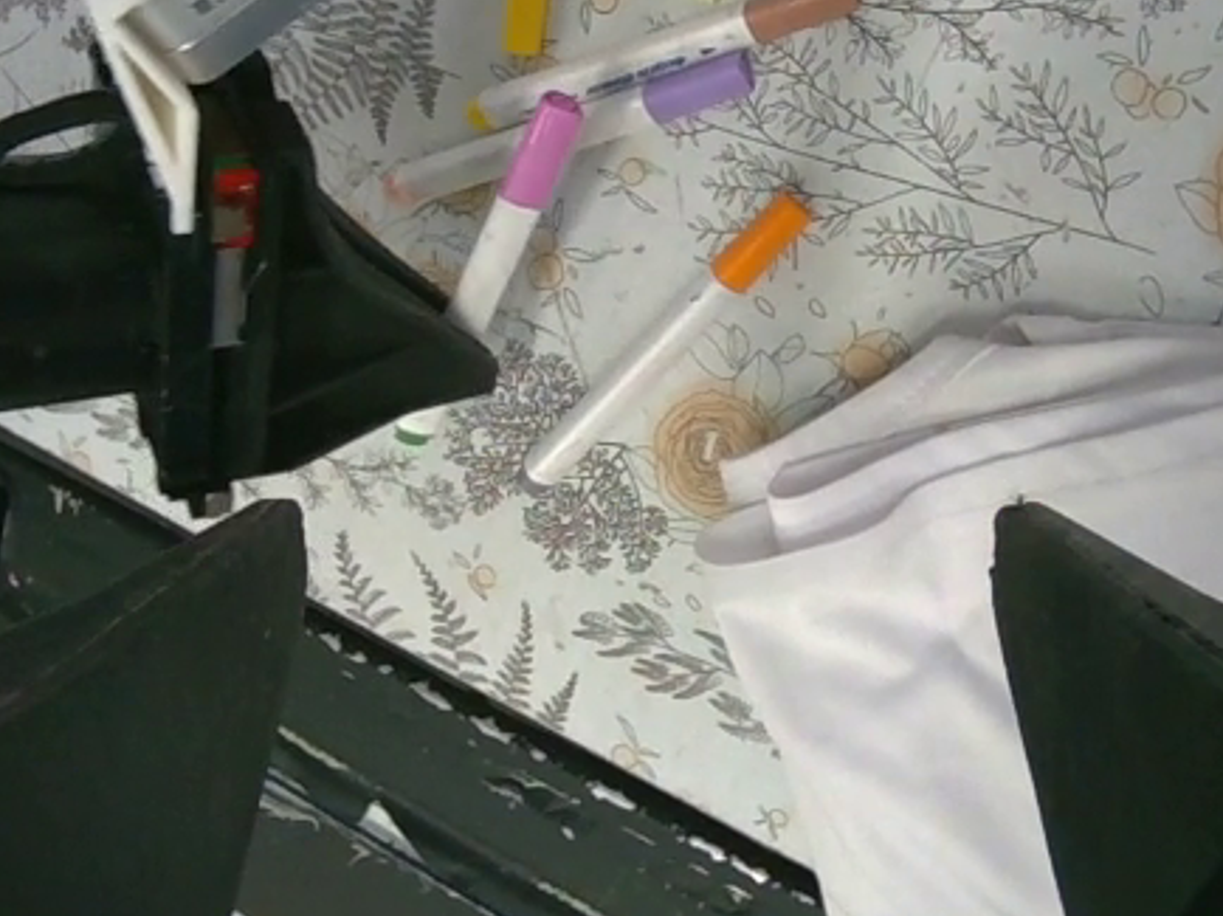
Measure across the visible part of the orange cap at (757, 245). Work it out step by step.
Real size ≈ 3.2 cm
Edge pixels: (723, 282), (801, 200)
Apparent size = √((801 − 723)² + (282 − 200)²) = 113 px
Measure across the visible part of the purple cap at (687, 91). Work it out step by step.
Real size ≈ 3.2 cm
Edge pixels: (644, 106), (750, 70)
Apparent size = √((750 − 644)² + (106 − 70)²) = 112 px
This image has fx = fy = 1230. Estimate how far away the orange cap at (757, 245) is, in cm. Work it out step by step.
Distance from the camera = focal length × real size / apparent size = 1230 × 3.2 / 113 = 34.8 cm
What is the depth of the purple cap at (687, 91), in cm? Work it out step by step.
Distance from the camera = focal length × real size / apparent size = 1230 × 3.2 / 112 = 35.1 cm
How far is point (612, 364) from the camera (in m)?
0.378
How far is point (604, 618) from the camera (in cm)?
38.9
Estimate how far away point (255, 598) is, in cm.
13.0
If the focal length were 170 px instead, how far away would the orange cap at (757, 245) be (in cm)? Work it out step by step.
Distance from the camera = focal length × real size / apparent size = 170 × 3.2 / 113 = 4.8 cm
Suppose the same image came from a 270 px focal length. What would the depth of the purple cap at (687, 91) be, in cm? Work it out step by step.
Distance from the camera = focal length × real size / apparent size = 270 × 3.2 / 112 = 7.7 cm
